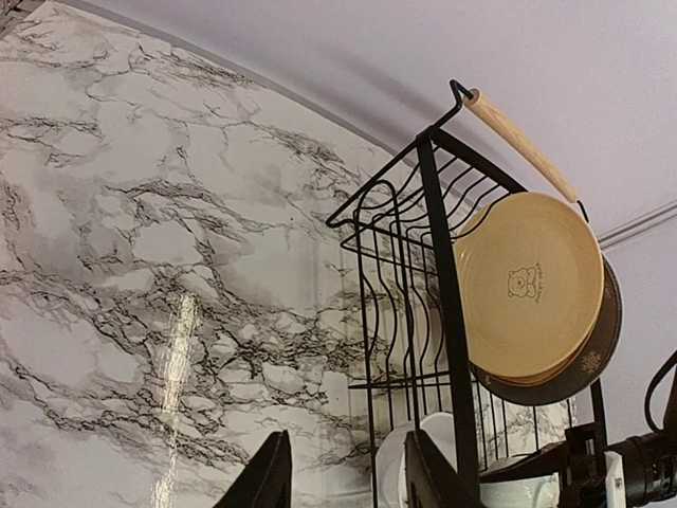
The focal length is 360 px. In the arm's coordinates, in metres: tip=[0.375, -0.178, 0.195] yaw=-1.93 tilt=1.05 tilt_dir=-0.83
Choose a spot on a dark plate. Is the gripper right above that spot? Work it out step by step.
Dark plate: pixel (584, 370)
Spot straight below the gripper: (191, 428)
Offset right in the picture ≈ 0.341 m
Offset up in the picture ≈ 0.037 m
Picture right, in the arm's axes = (cos(yaw), sin(yaw)) = (cos(-1.93), sin(-1.93)) = (-0.352, -0.936)
Picture up, in the arm's axes = (-sin(yaw), cos(yaw)) = (0.936, -0.352)
Move = offset right · picture right + offset up · picture up = 0.341 · (-0.352, -0.936) + 0.037 · (0.936, -0.352) = (-0.085, -0.332) m
Goal = tip + move = (0.375, -0.178) + (-0.085, -0.332) = (0.290, -0.510) m
Length of the move = √((-0.085)² + (-0.332)²) = 0.343 m
Lined up (within 0.02 m)? 0.343 ≥ 0.02, so no
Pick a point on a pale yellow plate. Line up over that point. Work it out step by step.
Pale yellow plate: pixel (530, 267)
Spot straight below the gripper: (191, 428)
Offset right in the picture ≈ 0.285 m
Offset up in the picture ≈ 0.154 m
Picture right, in the arm's axes = (cos(yaw), sin(yaw)) = (cos(-1.93), sin(-1.93)) = (-0.352, -0.936)
Picture up, in the arm's axes = (-sin(yaw), cos(yaw)) = (0.936, -0.352)
Move = offset right · picture right + offset up · picture up = 0.285 · (-0.352, -0.936) + 0.154 · (0.936, -0.352) = (0.044, -0.321) m
Goal = tip + move = (0.375, -0.178) + (0.044, -0.321) = (0.419, -0.499) m
Length of the move = √(0.044² + (-0.321)²) = 0.324 m
Lined up before the move (within 0.02 m)? 0.324 ≥ 0.02, so no
